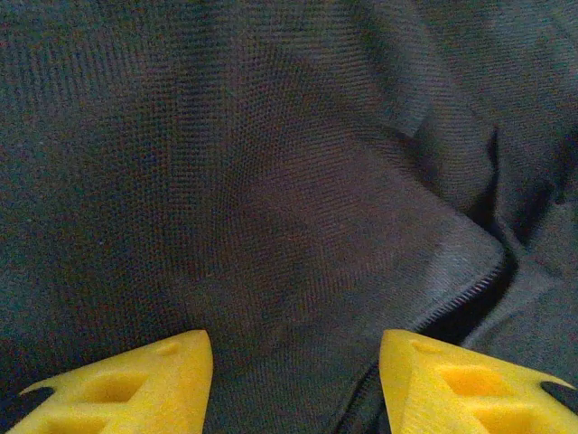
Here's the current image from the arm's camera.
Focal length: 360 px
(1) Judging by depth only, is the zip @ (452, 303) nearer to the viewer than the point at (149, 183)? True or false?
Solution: False.
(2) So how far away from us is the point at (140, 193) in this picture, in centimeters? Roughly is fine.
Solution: 8
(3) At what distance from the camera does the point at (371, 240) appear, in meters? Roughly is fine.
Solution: 0.11
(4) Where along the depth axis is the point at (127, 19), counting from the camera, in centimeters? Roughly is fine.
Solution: 7
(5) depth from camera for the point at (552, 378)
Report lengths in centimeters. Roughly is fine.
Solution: 7
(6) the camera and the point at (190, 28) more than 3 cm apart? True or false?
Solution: True.
